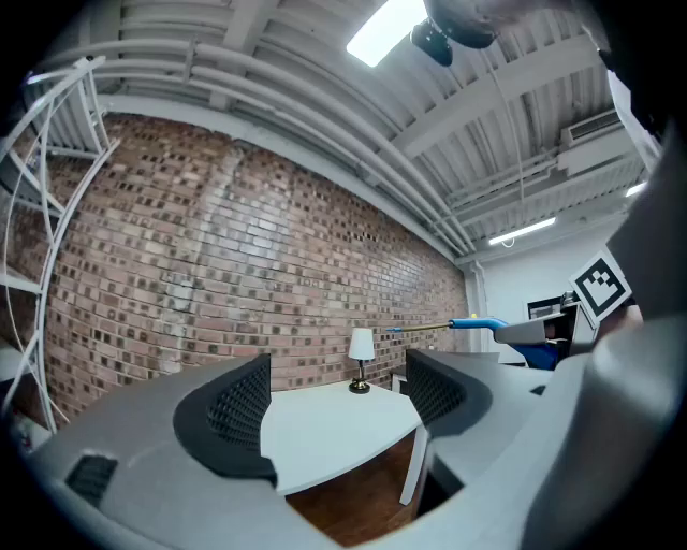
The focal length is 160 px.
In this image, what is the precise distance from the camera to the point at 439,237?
2.932 m

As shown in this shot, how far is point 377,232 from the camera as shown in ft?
5.339

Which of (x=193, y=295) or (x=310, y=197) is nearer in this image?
(x=193, y=295)

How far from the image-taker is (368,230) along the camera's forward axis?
1.545 m

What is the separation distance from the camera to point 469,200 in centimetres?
202.0

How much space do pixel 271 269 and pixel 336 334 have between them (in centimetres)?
60.3

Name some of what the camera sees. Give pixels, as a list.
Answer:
- squeegee (472,323)

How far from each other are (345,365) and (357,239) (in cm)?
103.3

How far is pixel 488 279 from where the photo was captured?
3266 mm

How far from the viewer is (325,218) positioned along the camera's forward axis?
124.4 cm

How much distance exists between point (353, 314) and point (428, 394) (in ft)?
3.809

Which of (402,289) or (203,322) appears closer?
(203,322)

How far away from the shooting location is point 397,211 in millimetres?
2045

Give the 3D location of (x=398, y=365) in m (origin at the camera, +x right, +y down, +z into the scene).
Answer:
(0.529, 0.880, 1.383)

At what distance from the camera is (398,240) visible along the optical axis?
1872 mm

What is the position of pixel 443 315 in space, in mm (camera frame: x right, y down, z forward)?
(1600, 661, 2301)

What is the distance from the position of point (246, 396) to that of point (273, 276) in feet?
3.001

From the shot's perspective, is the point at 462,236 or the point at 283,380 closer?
the point at 283,380
